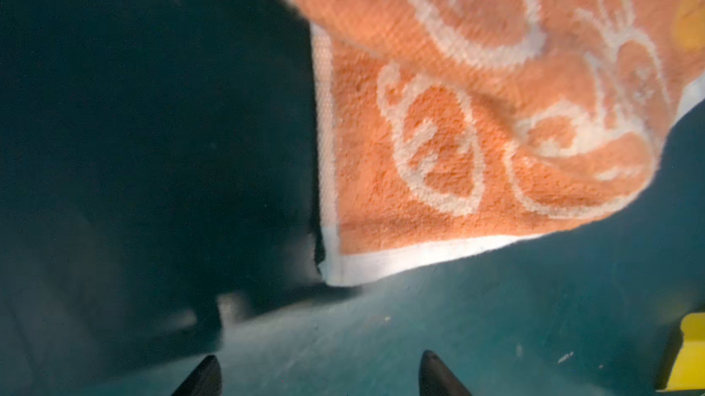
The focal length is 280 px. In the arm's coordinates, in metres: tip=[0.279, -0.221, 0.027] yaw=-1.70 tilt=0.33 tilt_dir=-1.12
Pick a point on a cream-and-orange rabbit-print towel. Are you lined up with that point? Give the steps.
Cream-and-orange rabbit-print towel: pixel (517, 56)
Where the gripper would land: (304, 311)
Gap right in the image: about 0.054 m
Gap up in the image: about 0.087 m
Image right, in the arm's axes = (cos(yaw), sin(yaw)) = (cos(-1.70), sin(-1.70)) = (-0.129, -0.992)
Image up, in the arm's axes = (-sin(yaw), cos(yaw)) = (0.992, -0.129)
Move = gap right * image right + gap up * image up = 0.054 * (-0.129, -0.992) + 0.087 * (0.992, -0.129) = (0.079, -0.065) m
New position = tip + move = (0.279, -0.221) + (0.079, -0.065) = (0.358, -0.286) m
Distance to move = sqrt(0.079^2 + (-0.065)^2) = 0.102 m
Lined up (within 0.02 m)? 0.102 >= 0.02, so no
